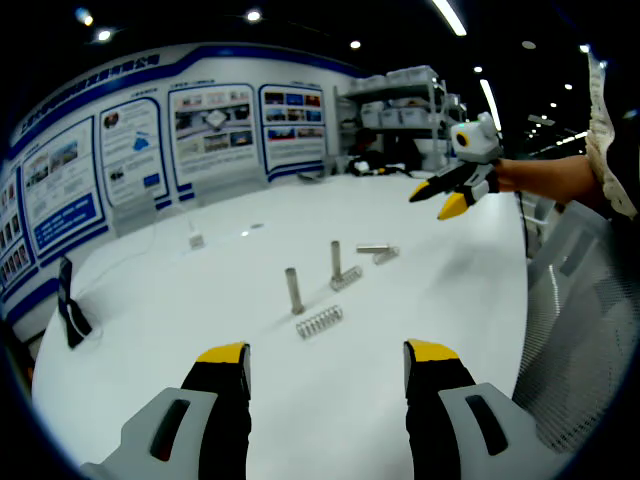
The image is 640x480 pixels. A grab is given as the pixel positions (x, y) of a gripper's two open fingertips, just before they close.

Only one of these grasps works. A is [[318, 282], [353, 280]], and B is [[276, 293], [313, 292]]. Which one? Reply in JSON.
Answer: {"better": "B", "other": "misses"}

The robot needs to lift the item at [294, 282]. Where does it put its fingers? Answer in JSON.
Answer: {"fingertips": [[282, 295], [306, 292]]}

